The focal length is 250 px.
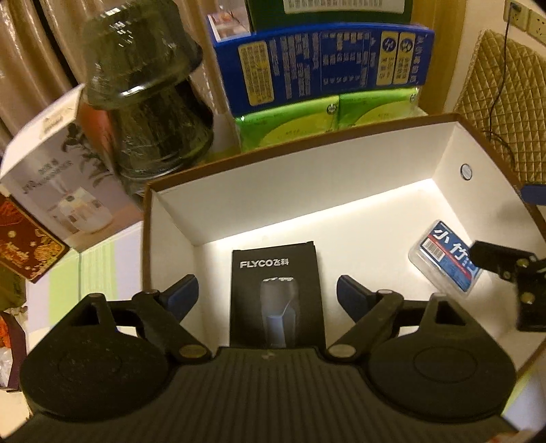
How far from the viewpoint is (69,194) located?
0.236 metres

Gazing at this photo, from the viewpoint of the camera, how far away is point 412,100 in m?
0.291

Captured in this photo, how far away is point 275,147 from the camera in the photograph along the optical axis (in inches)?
8.20

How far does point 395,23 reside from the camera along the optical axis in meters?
0.208

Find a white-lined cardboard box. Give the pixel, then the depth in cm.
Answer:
[306, 170], 23.8 cm

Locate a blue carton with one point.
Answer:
(320, 64)

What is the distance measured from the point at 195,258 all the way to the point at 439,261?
26.8 cm

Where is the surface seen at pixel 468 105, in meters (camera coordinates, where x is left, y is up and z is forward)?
(-0.644, 0.358, 0.566)

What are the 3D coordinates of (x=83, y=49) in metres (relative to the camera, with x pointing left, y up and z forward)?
(0.170, 0.154, 0.148)

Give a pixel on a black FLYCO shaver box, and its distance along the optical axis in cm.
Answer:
[276,296], 20.9 cm

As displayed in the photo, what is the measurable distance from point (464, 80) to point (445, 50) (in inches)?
5.00

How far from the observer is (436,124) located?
0.222 metres

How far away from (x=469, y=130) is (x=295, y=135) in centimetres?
21.6

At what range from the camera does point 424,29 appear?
0.209 meters

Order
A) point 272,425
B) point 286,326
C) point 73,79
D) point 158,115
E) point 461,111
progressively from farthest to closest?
point 73,79 > point 461,111 > point 158,115 > point 286,326 > point 272,425

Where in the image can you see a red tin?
[23,245]

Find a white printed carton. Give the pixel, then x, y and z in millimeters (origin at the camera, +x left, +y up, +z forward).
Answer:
(58, 170), at (234, 52, 209)

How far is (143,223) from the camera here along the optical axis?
18.3 centimetres

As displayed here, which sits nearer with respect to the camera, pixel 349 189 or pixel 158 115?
pixel 158 115

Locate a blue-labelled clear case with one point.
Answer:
(443, 258)

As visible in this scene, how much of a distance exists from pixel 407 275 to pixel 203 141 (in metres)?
0.273

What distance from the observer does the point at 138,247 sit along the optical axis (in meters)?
0.308
